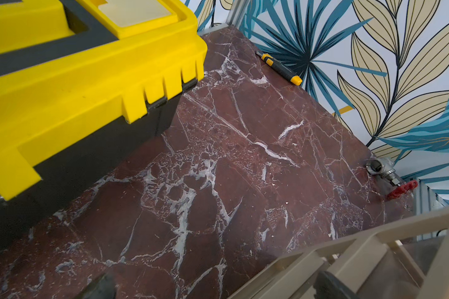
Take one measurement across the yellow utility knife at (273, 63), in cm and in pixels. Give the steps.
Physical size ≈ 15.9 cm
Edges: (256, 52), (301, 83)
Apparent size = √((301 - 256)² + (83 - 52)²) = 55 px
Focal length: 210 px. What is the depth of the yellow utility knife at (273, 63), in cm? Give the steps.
Depth = focal length · physical size / apparent size = 210 · 15.9 / 55 = 60.7 cm
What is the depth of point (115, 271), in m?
0.246
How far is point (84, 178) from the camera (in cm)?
24.2
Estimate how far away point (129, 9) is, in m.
0.198
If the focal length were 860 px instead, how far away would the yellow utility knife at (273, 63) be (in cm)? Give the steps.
Depth = focal length · physical size / apparent size = 860 · 15.9 / 55 = 248.6 cm
